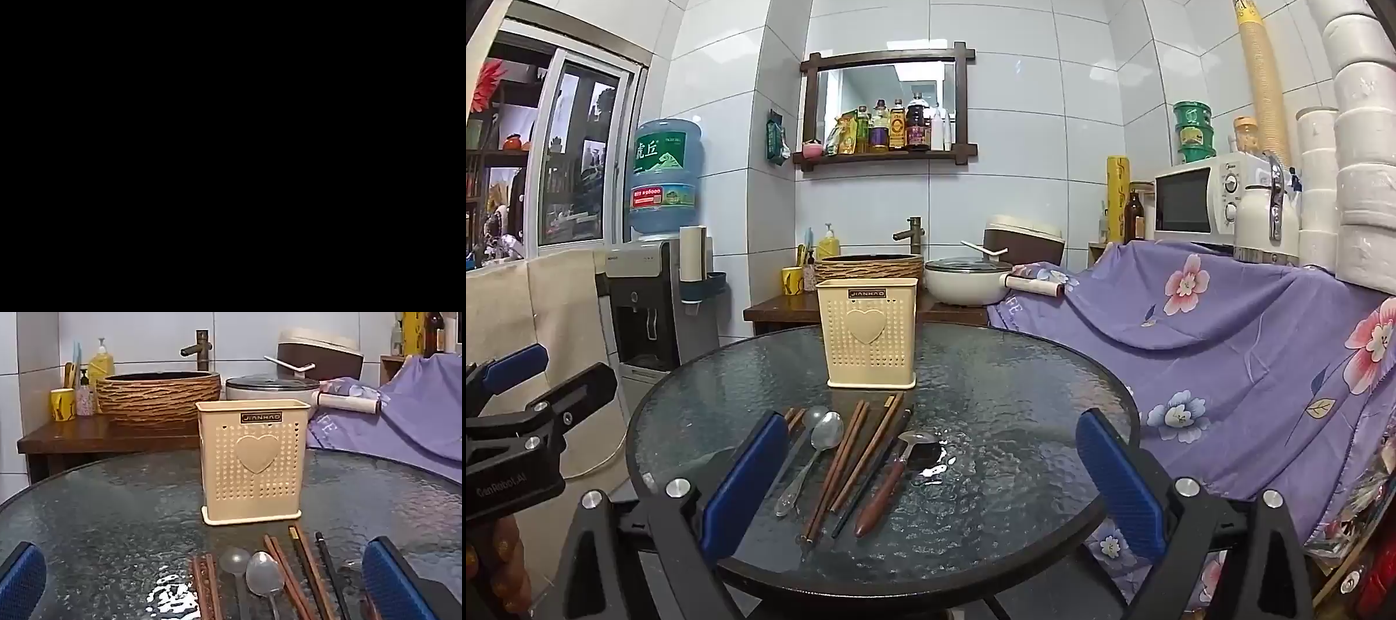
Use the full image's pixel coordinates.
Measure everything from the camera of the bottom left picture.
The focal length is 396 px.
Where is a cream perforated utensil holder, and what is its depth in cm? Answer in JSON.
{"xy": [251, 460], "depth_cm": 49.8}
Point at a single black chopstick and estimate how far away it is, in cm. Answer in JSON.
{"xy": [343, 608], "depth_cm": 31.9}
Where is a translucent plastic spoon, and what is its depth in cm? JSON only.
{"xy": [240, 588], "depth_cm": 36.7}
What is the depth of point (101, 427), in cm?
117.8
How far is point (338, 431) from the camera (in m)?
1.05
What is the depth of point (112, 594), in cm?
35.6
